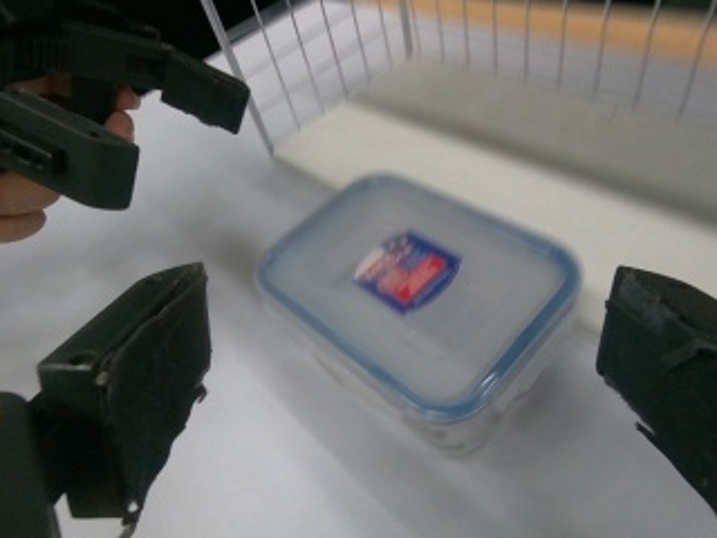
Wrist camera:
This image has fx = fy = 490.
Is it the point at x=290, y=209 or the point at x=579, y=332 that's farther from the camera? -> The point at x=290, y=209.
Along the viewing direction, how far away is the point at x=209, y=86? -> Approximately 223mm.
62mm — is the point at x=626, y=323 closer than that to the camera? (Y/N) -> N.
